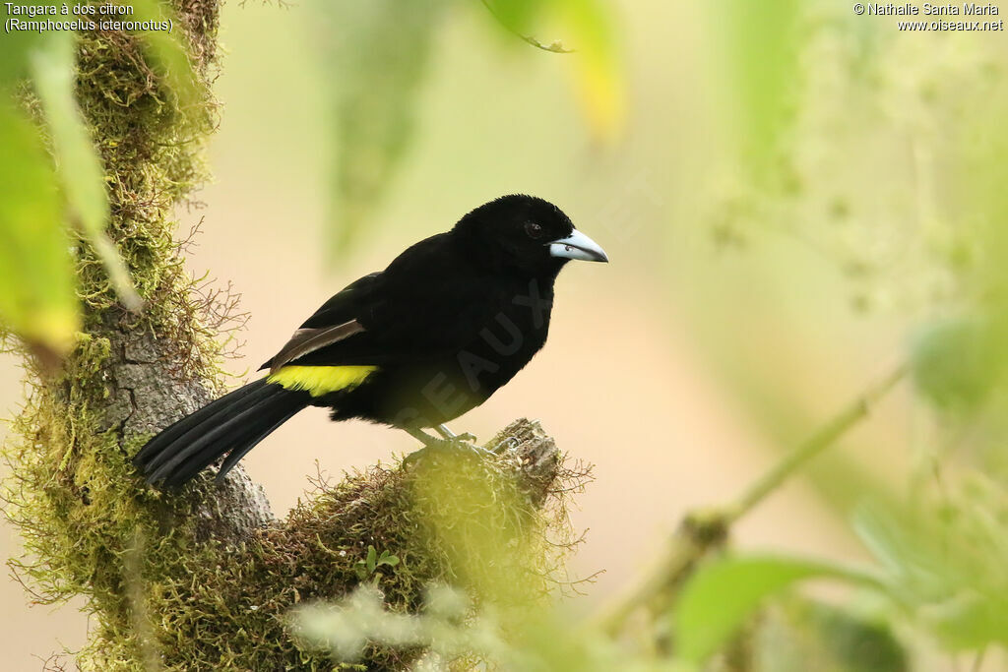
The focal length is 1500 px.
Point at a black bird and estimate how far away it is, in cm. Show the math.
Position in the image: (400, 339)
Opposite edges: (150, 476), (589, 239)
Apparent span = sqrt((589 - 150)^2 + (476 - 239)^2) = 499 px
Real span ≈ 17.5 cm
Depth = focal length * real span / apparent span = 1500 * 17.5 / 499 = 52.6 cm
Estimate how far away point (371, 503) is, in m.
0.45
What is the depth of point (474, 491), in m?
0.45
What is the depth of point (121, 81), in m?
0.44
